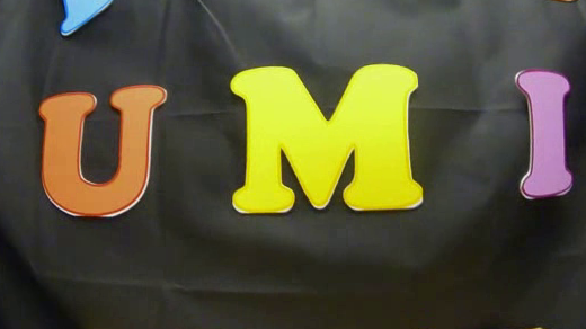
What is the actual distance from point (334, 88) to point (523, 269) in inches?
21.30

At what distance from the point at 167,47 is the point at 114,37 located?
130 mm

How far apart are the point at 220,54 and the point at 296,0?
0.179 meters

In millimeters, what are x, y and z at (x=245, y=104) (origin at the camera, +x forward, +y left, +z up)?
(591, 81, 114)

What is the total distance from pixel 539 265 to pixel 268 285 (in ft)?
1.771

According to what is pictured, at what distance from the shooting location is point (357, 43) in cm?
59.7

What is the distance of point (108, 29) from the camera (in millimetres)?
614

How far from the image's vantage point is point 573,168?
589 mm

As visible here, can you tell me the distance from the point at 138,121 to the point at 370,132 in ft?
1.316

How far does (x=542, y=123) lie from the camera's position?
592mm

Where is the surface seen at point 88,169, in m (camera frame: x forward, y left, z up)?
(0.587, 0.376, -0.004)

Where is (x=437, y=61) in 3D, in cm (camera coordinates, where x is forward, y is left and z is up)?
(59.8, -25.9, 21.9)

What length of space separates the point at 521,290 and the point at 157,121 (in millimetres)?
785

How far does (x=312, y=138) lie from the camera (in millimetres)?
584

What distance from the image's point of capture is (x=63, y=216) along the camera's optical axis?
1.891ft

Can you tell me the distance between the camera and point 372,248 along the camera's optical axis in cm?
57.2

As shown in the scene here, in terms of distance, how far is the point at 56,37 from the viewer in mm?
615

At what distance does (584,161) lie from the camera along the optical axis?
59.1cm
